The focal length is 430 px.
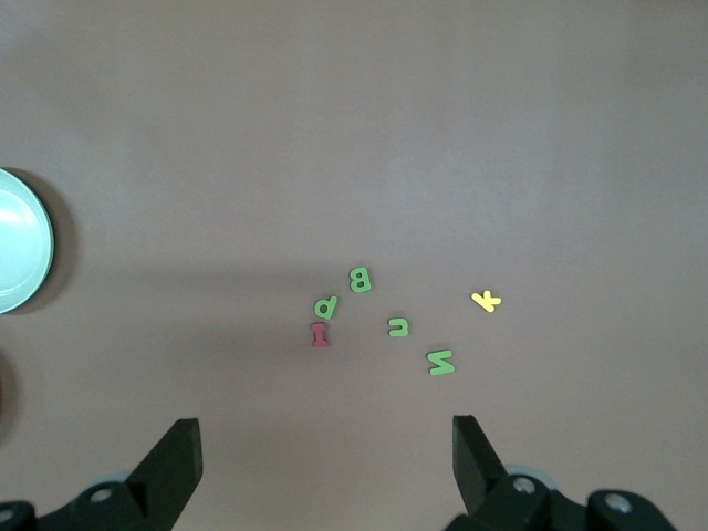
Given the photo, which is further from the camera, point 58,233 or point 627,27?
point 58,233

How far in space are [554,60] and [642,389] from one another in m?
0.438

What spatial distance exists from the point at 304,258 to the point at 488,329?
0.840ft

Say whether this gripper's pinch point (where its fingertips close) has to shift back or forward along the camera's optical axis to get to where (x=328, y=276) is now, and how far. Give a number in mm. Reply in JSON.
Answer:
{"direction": "forward", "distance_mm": 395}

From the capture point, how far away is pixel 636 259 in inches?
21.32

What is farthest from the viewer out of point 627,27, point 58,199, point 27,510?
point 58,199

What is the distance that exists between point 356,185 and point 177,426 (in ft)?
1.437

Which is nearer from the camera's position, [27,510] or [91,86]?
[27,510]

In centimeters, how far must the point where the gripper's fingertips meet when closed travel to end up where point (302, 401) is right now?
43.2

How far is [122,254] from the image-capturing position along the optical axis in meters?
0.567

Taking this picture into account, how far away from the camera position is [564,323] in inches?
21.72

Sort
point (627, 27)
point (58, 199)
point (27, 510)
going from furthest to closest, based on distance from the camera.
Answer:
1. point (58, 199)
2. point (627, 27)
3. point (27, 510)

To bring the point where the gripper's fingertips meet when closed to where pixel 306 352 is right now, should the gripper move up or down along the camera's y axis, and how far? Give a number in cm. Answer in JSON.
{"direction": "down", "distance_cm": 5.3}

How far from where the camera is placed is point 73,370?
0.583m

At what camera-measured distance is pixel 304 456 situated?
0.580 meters

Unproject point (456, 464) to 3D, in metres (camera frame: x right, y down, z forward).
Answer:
(0.034, 0.066, 0.143)

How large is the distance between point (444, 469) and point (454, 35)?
0.563 metres

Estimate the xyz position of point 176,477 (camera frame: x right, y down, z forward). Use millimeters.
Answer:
(-54, 63, 127)

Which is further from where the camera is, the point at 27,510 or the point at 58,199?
the point at 58,199

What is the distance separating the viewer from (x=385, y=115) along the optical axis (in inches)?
21.22

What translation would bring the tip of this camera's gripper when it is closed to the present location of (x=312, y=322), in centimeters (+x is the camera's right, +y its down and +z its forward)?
(-4.7, 1.3, 40.1)

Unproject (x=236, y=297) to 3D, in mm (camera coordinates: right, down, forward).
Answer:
(-159, 39, 566)

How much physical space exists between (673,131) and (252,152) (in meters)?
0.528

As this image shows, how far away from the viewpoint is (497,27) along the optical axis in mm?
525

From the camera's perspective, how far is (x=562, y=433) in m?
0.564

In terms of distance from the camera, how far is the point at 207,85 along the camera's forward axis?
21.43 inches

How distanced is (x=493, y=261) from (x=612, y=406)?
9.82 inches
